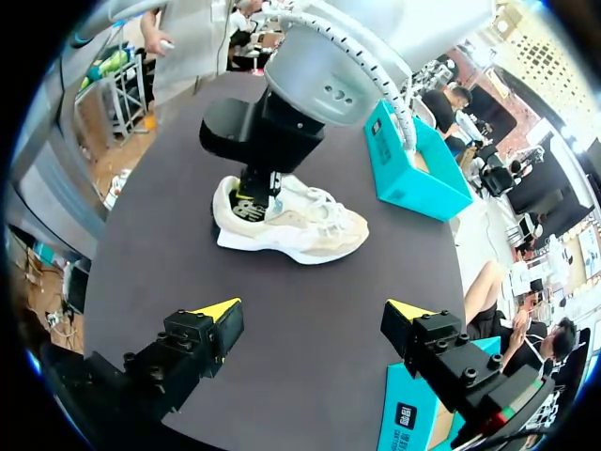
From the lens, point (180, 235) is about 30.8 centimeters away.
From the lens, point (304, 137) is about 16.3 centimeters away.
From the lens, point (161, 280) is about 26.1 centimeters away.
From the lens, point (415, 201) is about 49.6 centimeters away.
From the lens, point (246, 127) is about 16.0 centimeters away.
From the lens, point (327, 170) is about 49.3 centimeters away.
